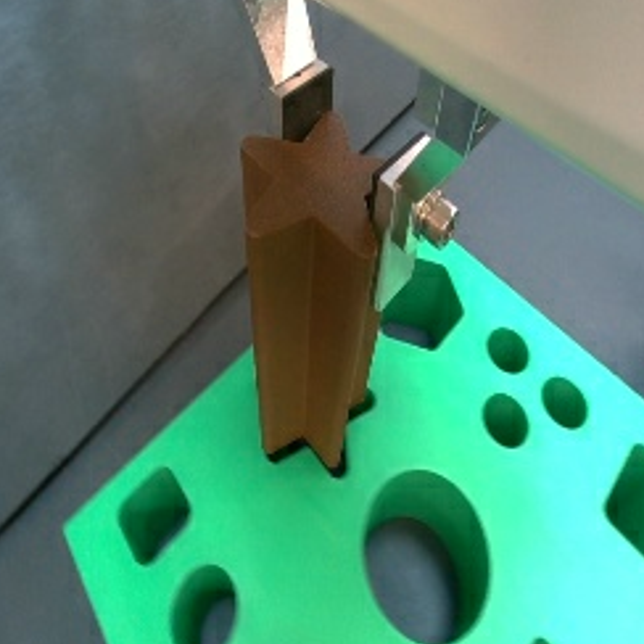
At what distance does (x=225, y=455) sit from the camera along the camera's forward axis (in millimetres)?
194

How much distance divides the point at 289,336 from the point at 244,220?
181 millimetres

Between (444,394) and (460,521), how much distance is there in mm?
45

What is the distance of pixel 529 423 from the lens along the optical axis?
201 millimetres

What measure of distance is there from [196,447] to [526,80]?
177mm

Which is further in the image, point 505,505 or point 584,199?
point 584,199

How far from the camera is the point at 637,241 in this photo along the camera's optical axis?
327 mm

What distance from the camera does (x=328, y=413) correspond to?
0.514ft

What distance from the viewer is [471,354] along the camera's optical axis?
0.717 ft

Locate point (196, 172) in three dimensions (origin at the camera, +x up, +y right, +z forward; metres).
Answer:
(0.077, -0.087, 0.284)

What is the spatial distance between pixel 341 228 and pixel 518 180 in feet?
1.01

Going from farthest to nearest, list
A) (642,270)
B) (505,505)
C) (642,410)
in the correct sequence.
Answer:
(642,270)
(642,410)
(505,505)

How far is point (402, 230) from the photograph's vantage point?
113 mm

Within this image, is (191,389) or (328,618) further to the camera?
(191,389)

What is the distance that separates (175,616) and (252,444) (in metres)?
0.06

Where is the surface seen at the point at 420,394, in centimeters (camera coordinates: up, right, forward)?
(-2.7, 5.0, 20.8)

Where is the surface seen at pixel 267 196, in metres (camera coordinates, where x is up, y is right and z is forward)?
(0.028, -0.016, 0.121)

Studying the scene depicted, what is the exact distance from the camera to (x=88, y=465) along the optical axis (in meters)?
0.24

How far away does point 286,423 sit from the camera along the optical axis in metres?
0.17

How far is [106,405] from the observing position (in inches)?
9.88

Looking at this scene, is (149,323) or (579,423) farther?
(149,323)

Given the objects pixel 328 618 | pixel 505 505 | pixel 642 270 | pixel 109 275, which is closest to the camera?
pixel 328 618

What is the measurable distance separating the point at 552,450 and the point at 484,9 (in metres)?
0.17
